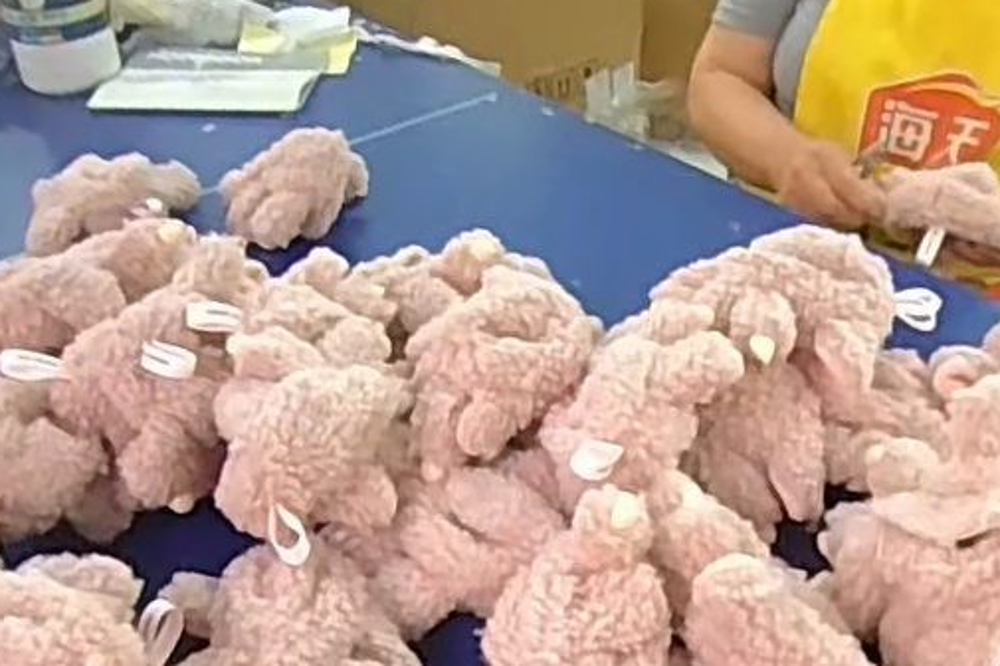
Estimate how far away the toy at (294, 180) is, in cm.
85.3
